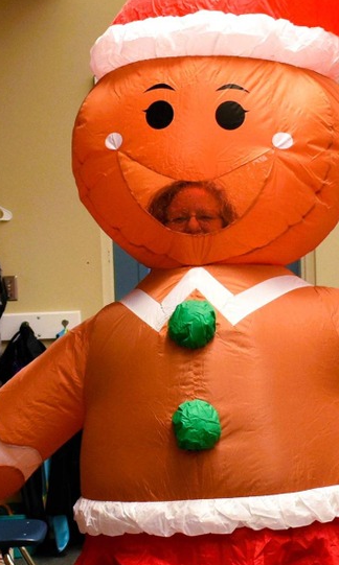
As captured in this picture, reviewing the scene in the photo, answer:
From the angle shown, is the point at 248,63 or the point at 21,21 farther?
the point at 21,21

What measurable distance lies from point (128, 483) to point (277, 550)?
305mm

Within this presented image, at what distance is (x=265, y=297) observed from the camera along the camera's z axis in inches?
76.3

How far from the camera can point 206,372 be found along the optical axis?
1.84 m

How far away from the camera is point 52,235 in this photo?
4.91 metres

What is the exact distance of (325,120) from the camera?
76.3 inches

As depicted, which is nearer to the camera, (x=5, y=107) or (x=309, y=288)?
(x=309, y=288)

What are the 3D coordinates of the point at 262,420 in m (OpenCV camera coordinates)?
(0.17, 0.25, 1.82)

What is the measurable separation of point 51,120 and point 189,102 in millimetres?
3075

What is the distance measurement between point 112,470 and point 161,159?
0.60 meters

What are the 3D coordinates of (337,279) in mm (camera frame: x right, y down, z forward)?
(848, -16, 5020)

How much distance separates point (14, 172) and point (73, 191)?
0.98 feet

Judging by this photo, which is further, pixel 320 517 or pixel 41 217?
pixel 41 217

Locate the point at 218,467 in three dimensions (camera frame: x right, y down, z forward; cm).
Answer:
(9, 33, 178)

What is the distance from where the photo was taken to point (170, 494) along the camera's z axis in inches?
71.2

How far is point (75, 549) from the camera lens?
4583 mm

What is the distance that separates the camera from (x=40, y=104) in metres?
4.90

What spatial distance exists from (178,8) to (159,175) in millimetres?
355

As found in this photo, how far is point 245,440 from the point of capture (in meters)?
1.80

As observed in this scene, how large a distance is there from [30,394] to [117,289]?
9.86ft

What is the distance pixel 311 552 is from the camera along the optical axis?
70.6 inches
